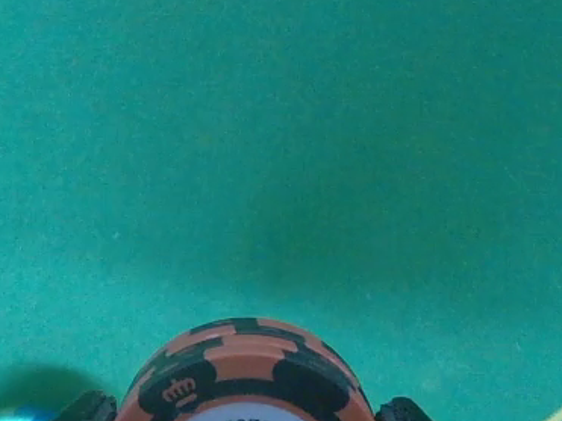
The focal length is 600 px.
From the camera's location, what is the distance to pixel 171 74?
0.435 ft

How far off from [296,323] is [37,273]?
0.062 metres

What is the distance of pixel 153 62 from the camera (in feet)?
0.433

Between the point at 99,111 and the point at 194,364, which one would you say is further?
the point at 99,111

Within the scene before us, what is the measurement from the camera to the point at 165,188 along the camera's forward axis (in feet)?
0.443

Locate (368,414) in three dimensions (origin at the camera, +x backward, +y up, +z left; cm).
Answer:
(-7.7, -2.6, -1.1)

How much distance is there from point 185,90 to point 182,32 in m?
0.013

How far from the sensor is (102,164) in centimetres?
13.3

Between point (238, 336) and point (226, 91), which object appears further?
point (226, 91)

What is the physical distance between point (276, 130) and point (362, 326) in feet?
0.166

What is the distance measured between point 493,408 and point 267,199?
7.6 centimetres

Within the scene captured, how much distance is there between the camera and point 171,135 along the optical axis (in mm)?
134

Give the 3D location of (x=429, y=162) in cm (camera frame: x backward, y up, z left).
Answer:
(-14.0, 1.1, -3.4)

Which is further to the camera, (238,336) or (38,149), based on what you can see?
(38,149)

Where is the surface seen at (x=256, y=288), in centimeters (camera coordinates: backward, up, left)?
(-13.9, -1.8, 0.6)

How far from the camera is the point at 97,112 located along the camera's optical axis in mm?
132

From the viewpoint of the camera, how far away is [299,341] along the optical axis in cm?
8.0

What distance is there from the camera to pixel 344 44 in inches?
5.33

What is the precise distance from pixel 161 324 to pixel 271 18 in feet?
0.245

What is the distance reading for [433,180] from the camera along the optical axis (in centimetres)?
14.1
